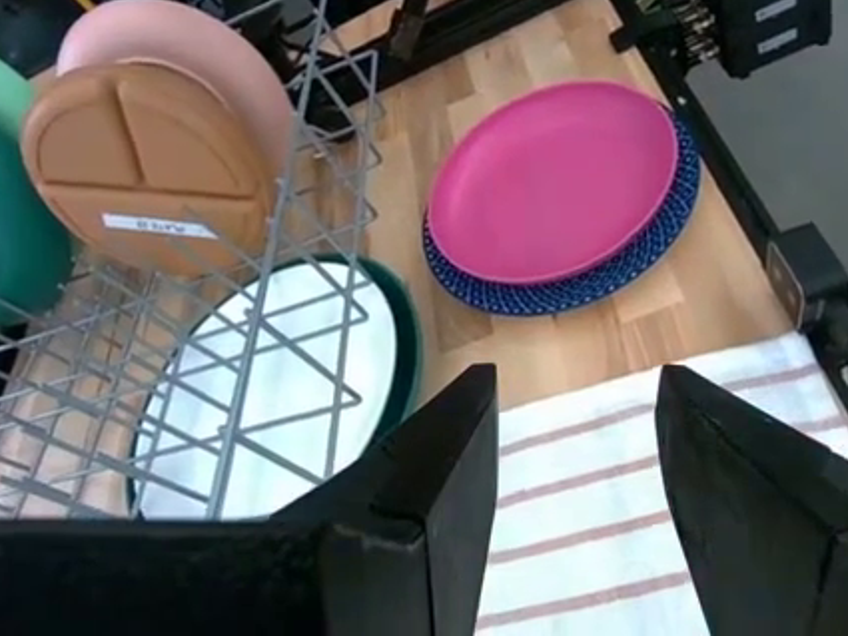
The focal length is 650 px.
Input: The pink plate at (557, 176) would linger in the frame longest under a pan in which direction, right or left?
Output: right
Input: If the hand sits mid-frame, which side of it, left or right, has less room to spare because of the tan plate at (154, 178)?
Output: left
